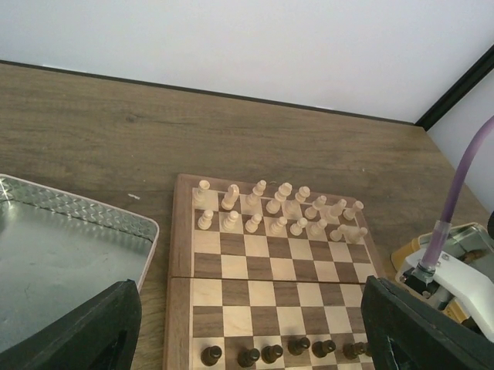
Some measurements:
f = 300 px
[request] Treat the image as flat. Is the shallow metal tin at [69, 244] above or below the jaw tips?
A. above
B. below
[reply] A
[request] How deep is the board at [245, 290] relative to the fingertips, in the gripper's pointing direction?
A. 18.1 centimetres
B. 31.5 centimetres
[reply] A
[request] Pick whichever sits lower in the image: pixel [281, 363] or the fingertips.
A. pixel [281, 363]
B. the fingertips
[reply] A
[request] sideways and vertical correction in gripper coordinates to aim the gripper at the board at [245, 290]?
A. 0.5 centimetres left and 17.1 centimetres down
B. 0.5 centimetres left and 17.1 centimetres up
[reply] A
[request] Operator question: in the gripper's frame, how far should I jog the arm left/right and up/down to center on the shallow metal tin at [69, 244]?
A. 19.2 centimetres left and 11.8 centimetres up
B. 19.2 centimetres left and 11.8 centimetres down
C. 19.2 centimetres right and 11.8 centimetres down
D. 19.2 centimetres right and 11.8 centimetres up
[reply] B
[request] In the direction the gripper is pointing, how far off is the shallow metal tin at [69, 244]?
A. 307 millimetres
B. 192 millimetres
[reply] B
